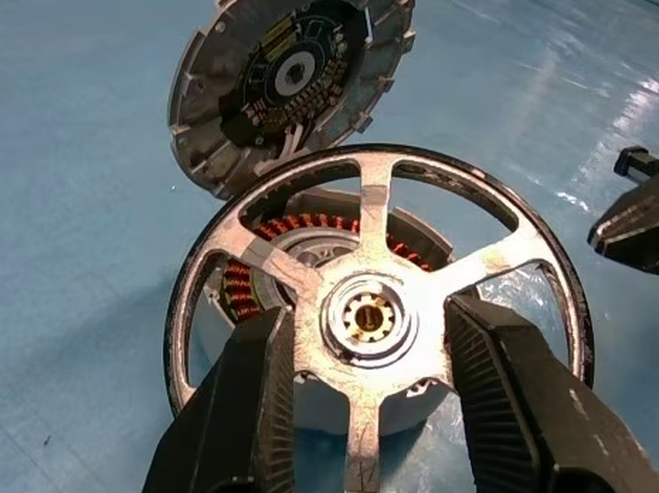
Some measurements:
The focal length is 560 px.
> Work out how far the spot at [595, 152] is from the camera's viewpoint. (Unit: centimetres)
Around 38.0 cm.
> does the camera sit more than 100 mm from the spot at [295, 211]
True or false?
True.
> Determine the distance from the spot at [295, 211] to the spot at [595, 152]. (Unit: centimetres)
Looks like 26.9 cm.
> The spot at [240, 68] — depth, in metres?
Approximately 0.146 m.
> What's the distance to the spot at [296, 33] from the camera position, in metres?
It's 0.154 m away.
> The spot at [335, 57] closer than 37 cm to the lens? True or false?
True.
